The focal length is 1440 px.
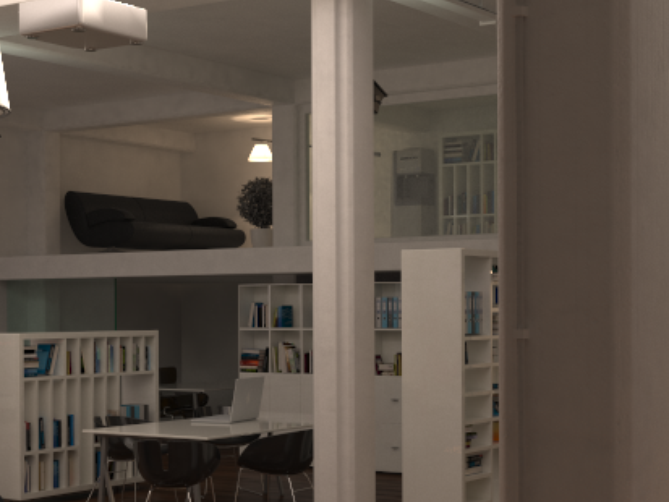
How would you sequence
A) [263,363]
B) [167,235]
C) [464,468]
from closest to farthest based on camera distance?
[464,468]
[263,363]
[167,235]

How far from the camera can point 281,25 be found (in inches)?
638

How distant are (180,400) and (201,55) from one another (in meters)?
7.82

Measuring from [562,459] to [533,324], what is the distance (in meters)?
0.40

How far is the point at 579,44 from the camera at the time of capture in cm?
423

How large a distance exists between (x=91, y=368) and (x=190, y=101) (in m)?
6.03

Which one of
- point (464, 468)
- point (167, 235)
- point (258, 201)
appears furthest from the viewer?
point (167, 235)

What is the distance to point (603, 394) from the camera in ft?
13.6

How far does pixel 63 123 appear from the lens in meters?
22.4

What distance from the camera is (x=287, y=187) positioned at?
65.9 ft

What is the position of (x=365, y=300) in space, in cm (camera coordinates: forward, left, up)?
(1222, -26, -42)

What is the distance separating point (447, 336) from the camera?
13413mm

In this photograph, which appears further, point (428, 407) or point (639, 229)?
point (428, 407)

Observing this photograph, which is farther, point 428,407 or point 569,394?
point 428,407

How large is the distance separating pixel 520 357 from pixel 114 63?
13183 millimetres

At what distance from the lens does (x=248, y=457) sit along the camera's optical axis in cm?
1362

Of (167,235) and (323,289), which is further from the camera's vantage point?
(167,235)

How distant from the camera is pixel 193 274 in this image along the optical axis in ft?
64.9

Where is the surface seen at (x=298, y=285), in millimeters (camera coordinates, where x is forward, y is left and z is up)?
(19785, 495, -482)

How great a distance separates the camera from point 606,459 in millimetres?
4140

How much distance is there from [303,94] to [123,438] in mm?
6467

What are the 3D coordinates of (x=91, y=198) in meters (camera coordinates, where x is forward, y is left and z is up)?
(23.24, 3.96, 0.86)

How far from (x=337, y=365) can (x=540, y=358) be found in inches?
308
